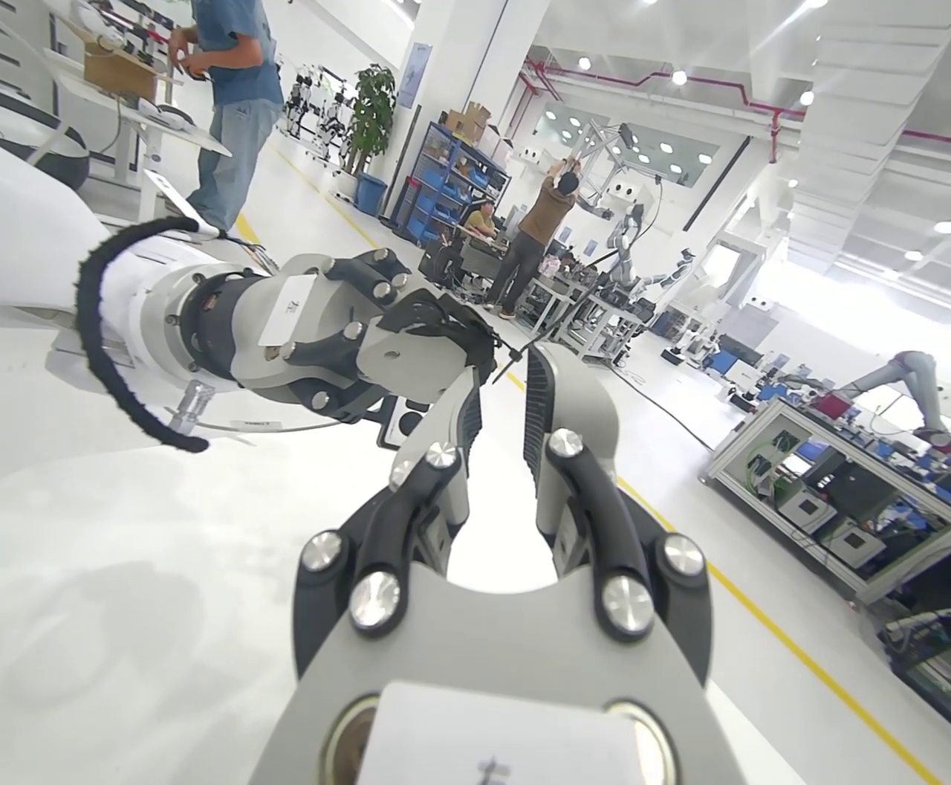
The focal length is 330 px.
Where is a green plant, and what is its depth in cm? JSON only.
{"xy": [368, 134], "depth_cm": 447.0}
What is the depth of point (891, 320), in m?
4.50
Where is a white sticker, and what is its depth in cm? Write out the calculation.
Position in the image: (278, 331)
Endpoints: (271, 346), (303, 275)
Size in pixels = √((303 − 271)² + (346 − 275)²) = 78 px
Actual size ≈ 3.9 cm
Distance from the camera = focal length × actual size ÷ size in pixels = 330 × 3.9 ÷ 78 = 16.5 cm
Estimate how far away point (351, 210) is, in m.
4.69
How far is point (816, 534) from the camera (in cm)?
252.9
